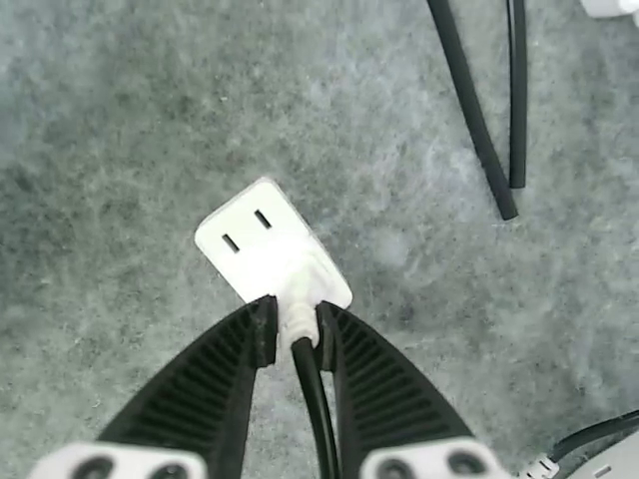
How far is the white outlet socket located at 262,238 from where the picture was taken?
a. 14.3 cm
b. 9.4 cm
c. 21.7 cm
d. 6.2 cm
a.
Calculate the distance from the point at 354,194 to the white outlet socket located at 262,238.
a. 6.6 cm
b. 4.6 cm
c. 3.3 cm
c.
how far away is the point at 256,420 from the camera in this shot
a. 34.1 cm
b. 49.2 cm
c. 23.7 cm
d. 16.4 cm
d.
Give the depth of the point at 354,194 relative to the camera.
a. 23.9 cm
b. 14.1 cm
b.
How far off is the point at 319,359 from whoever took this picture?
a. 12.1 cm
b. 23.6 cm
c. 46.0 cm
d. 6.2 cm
a.
